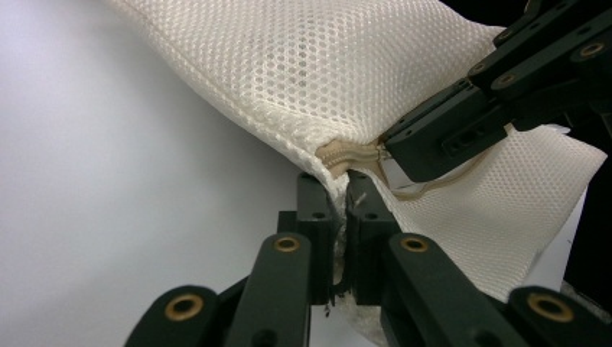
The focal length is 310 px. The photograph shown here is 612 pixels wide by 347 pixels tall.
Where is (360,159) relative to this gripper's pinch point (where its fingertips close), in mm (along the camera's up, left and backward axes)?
(12, -10, 0)

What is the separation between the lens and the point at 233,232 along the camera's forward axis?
0.165m

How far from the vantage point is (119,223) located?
14.6cm

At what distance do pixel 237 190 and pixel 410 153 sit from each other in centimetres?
10.5

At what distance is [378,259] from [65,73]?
22.0 centimetres

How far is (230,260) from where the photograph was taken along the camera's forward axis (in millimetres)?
154

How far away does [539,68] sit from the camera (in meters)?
0.091

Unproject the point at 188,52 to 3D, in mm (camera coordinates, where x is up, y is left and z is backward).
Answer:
(41, 40, -105)

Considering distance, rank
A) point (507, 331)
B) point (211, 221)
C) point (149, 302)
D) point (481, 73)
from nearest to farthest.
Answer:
point (507, 331)
point (481, 73)
point (149, 302)
point (211, 221)

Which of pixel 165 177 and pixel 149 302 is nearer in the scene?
pixel 149 302

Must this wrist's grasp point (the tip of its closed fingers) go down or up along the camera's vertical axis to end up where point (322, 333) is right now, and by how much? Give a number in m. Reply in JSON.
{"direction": "down", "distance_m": 0.066}

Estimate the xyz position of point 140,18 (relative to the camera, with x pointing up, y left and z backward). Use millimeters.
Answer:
(59, 63, -118)

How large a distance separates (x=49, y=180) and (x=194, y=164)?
67 mm

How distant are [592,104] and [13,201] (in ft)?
0.736

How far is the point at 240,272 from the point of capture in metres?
0.152

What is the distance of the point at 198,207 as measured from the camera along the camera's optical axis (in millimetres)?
167

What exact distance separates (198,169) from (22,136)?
85 millimetres

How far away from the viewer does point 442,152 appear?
0.106m

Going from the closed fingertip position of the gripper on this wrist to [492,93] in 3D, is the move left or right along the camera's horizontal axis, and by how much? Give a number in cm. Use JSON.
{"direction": "right", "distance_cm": 4.9}

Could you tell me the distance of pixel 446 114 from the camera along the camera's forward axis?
3.85 inches

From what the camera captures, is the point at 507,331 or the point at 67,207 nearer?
the point at 507,331

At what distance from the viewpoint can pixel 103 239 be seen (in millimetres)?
138

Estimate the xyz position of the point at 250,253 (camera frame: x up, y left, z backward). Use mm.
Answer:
(-41, 28, -160)

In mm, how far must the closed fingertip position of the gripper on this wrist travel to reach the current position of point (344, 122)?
26

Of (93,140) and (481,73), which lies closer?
(481,73)

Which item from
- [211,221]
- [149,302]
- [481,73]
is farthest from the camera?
[211,221]

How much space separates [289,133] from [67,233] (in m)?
0.113
